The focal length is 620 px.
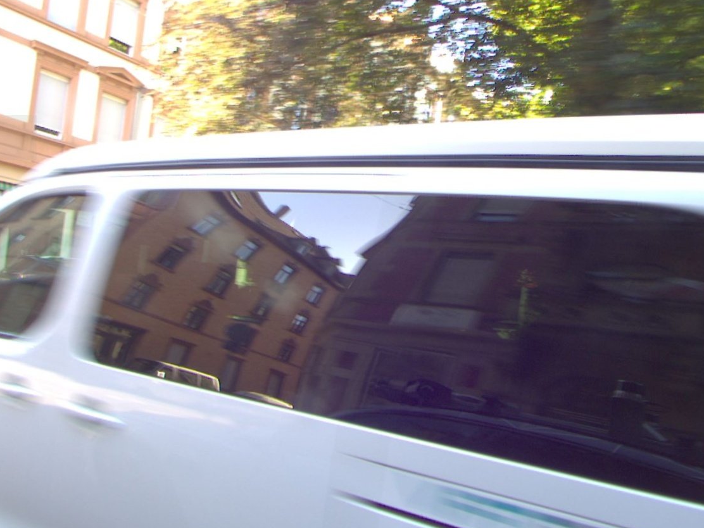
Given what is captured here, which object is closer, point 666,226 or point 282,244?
point 666,226

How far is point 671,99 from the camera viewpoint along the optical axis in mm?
1067

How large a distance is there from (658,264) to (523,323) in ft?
0.90

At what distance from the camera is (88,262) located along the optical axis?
209cm

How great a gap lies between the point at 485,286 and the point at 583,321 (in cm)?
21

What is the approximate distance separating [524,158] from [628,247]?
31 centimetres

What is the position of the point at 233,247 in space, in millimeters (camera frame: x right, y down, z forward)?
(-328, -41, 1732)

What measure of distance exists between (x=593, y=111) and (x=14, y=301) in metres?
2.32

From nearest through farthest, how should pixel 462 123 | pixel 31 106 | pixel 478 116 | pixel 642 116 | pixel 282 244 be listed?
pixel 642 116, pixel 478 116, pixel 462 123, pixel 282 244, pixel 31 106

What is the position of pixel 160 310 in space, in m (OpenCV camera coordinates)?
(-0.61, 0.15, 1.99)

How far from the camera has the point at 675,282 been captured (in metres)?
1.14

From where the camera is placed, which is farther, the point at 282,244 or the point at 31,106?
the point at 31,106

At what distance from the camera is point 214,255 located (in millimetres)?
1754

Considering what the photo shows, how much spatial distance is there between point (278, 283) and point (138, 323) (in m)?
0.65

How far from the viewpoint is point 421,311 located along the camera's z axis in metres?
1.35

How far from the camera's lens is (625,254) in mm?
1274

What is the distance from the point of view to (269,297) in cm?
161

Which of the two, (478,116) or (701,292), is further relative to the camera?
(478,116)

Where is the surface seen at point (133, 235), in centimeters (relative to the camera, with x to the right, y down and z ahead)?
(-71, -9, 204)

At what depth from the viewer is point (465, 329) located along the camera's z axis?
134cm

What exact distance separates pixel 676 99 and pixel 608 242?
28 centimetres

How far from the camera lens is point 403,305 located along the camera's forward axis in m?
1.37

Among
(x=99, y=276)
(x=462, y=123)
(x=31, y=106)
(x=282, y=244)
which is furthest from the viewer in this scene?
(x=31, y=106)
